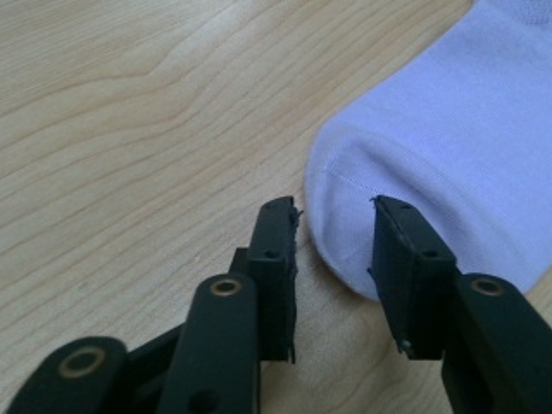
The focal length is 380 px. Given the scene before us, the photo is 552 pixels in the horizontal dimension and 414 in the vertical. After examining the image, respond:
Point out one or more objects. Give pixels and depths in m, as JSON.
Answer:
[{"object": "sock", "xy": [483, 147], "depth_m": 0.126}]

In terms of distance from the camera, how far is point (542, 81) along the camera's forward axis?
0.453ft

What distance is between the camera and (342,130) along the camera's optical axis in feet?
0.418

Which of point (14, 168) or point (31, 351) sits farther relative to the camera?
point (14, 168)

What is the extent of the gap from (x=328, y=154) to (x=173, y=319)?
0.068 meters

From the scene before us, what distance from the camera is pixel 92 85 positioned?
0.141 meters

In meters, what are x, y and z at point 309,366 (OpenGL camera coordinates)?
(0.009, -0.042, -0.099)

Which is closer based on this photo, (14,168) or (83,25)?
(14,168)

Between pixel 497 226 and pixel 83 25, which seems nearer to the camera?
pixel 497 226

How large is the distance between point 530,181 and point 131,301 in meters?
0.131

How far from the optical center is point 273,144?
0.130 m

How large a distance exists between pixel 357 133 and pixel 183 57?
7.5 cm

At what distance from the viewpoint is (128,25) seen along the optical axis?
15.6cm

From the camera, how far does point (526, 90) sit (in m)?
0.137

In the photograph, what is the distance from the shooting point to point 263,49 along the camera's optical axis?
0.150 metres

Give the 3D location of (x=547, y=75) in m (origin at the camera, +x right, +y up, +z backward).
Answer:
(0.106, 0.052, -0.139)

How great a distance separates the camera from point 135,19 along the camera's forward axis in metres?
0.157

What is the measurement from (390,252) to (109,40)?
139mm
